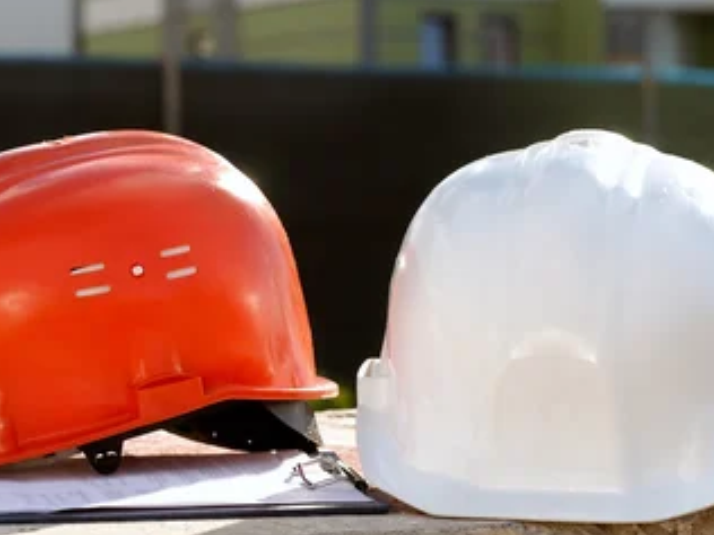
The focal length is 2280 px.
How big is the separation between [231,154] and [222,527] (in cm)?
1022

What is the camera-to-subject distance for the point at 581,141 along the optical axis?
4664 millimetres

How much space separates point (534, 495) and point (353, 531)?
0.38 m

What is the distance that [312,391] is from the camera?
5.02 m

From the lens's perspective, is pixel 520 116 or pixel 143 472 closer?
pixel 143 472

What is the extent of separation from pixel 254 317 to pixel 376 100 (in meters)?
10.1

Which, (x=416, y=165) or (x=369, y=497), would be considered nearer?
(x=369, y=497)

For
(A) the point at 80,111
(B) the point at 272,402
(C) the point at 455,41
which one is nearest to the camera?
(B) the point at 272,402

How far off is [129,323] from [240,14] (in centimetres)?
3220

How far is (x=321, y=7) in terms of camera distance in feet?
115

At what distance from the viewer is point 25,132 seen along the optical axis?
1392 cm

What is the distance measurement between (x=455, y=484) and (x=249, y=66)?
1023 cm

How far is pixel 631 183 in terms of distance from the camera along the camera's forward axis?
4.48 m

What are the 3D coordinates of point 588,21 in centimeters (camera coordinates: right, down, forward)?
(371, -395, 3662)

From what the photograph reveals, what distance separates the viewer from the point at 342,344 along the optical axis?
14.5m

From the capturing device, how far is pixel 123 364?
15.3ft

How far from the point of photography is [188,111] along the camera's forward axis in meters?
14.3

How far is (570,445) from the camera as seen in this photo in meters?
4.32

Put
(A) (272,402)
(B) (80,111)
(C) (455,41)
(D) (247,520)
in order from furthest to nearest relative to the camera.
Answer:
(C) (455,41)
(B) (80,111)
(A) (272,402)
(D) (247,520)

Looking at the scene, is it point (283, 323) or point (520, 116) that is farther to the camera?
point (520, 116)

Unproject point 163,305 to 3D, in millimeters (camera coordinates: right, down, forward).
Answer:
(-402, 80, 4731)

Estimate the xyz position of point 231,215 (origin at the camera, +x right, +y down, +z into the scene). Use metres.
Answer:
(-0.27, -0.11, 4.92)

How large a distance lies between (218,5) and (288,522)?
33.2 m
